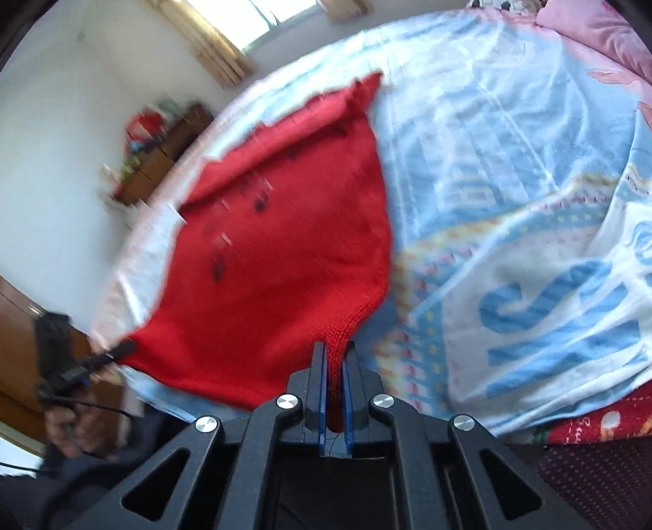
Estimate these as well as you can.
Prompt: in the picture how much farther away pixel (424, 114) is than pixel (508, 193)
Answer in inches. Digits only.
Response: 3.6

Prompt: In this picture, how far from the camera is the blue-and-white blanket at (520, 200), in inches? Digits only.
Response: 5.8

